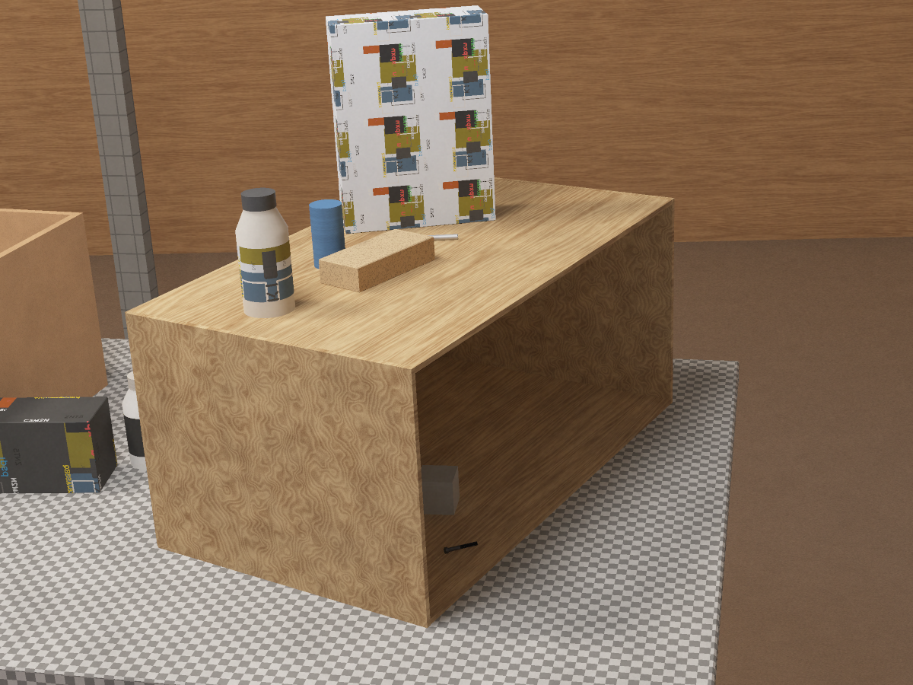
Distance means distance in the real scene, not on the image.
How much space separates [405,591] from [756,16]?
129.89 inches

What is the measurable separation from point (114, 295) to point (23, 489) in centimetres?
279.8

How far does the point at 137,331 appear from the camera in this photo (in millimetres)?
1329

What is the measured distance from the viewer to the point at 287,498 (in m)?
1.301

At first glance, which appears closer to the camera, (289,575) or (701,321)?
(289,575)

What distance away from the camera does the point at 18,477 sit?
5.026 feet

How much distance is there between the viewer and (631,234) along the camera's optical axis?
162.3 cm

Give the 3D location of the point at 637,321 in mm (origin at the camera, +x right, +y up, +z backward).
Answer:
(205, 24, -1658)

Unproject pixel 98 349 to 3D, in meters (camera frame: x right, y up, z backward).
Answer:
(-0.433, -0.009, -1.776)

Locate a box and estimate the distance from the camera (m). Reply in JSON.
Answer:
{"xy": [412, 118], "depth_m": 1.488}

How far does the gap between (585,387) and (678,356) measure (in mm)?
1973

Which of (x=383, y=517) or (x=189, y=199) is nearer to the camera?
(x=383, y=517)

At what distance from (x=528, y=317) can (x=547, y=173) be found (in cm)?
275.0

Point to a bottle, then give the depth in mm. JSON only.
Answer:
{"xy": [264, 256], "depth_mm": 1280}

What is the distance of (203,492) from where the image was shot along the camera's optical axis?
4.450ft

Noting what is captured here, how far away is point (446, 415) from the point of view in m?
1.658

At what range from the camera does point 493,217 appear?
60.62 inches

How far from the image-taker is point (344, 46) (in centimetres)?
145.1

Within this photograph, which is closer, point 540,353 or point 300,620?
point 300,620
